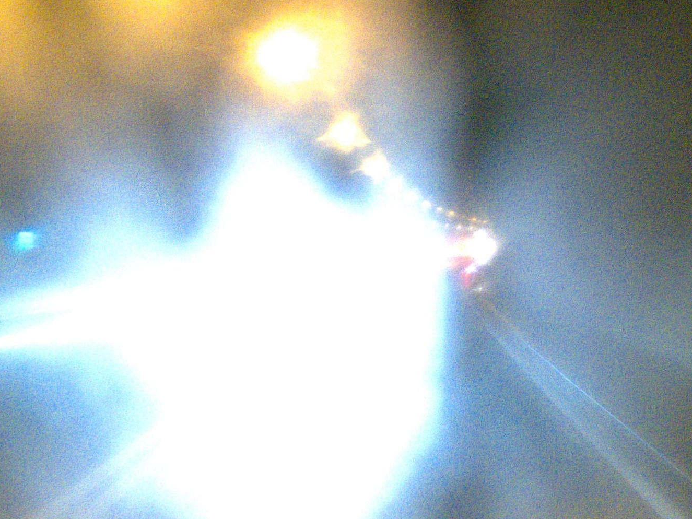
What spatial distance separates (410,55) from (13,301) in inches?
331

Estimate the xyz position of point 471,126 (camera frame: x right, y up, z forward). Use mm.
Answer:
(3824, 3868, 25340)

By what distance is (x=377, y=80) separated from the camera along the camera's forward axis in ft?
62.4

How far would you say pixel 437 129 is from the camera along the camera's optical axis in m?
26.6

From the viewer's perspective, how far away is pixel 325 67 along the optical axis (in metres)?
17.5

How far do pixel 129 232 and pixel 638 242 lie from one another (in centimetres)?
1380

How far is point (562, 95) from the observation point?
52.2 ft

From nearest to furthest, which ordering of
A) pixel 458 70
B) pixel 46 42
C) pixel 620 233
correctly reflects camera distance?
pixel 620 233 → pixel 46 42 → pixel 458 70

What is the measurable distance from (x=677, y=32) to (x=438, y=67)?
817 centimetres

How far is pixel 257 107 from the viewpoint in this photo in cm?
2247

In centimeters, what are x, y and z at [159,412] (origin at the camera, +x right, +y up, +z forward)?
(-159, -125, 743)

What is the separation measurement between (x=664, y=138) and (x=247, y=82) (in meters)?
11.1

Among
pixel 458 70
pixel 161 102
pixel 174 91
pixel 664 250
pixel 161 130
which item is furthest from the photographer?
pixel 161 130

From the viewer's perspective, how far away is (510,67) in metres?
17.1

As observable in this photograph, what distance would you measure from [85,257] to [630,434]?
1447 cm

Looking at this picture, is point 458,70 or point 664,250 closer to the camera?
point 664,250

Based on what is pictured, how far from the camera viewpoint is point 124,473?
19.0 feet

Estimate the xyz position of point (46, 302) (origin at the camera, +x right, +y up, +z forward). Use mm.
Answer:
(-5723, -779, 16724)

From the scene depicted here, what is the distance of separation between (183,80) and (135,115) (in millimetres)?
2168

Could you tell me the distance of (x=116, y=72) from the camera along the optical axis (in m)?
17.0

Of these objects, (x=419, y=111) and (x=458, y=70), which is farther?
(x=419, y=111)

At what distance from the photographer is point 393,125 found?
2619 centimetres
